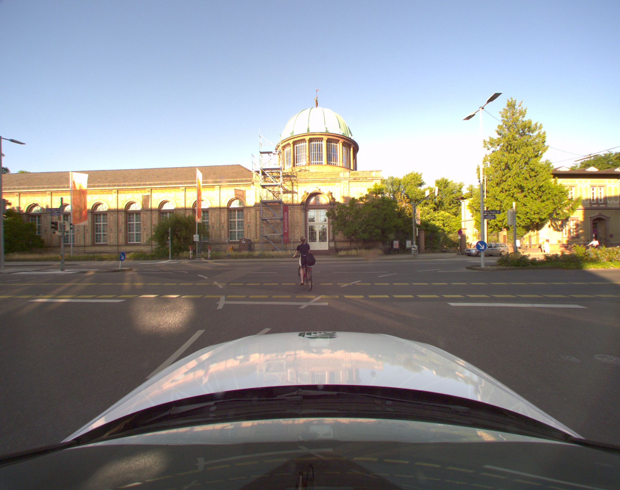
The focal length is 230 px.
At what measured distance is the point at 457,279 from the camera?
9318 mm

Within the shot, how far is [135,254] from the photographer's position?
2634cm

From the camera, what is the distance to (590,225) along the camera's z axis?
3112cm

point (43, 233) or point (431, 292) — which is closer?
point (431, 292)

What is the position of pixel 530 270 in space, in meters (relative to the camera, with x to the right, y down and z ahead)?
(10.73, 1.33, 11.49)

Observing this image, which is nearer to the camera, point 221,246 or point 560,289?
point 560,289

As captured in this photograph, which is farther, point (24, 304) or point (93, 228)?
point (93, 228)

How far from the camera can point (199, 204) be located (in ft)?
89.6

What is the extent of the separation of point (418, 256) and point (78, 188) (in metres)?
39.7

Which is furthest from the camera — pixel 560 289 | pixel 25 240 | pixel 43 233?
pixel 43 233

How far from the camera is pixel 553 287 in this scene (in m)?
7.48

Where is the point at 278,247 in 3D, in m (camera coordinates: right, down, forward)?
(-4.61, 0.53, 29.71)

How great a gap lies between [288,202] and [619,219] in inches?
1768

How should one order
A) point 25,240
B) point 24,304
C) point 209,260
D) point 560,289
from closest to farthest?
point 24,304 < point 560,289 < point 209,260 < point 25,240

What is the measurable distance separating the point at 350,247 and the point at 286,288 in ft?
72.9

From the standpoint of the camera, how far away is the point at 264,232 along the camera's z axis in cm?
2996

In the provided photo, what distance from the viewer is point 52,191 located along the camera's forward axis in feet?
107

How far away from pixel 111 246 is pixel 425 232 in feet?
139

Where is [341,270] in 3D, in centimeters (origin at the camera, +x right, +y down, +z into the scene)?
(155, 149, 1313)

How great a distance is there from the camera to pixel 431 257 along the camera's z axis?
76.9ft

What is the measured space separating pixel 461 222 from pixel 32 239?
251ft

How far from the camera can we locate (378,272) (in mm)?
12033

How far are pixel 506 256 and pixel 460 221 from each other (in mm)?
49905
